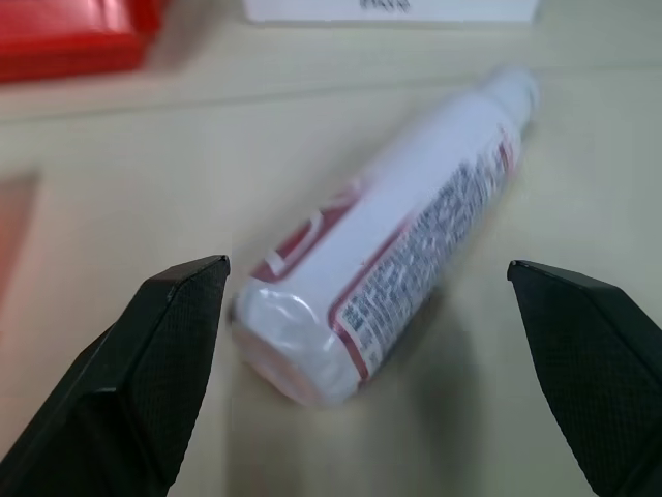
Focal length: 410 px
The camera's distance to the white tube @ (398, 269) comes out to 101 millimeters.
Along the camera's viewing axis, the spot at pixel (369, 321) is 98 millimeters out.
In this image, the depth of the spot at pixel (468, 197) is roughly 126 millimeters.
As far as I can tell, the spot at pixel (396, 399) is 107 millimeters from the camera.
